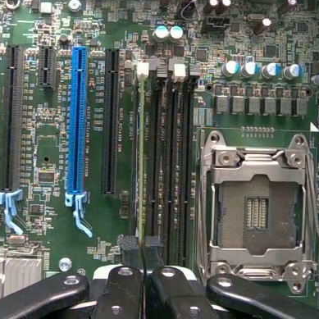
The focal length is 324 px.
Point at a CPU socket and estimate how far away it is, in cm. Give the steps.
Location: (256, 208)
Opposite edges: (198, 211), (312, 211)
Apparent size = 312 − 198 = 114 px
Real size ≈ 7.6 cm
Distance from the camera = focal length × real size ÷ apparent size = 324 × 7.6 ÷ 114 = 21.6 cm
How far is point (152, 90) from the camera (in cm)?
20.3
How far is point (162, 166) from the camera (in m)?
0.20
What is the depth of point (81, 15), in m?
0.21
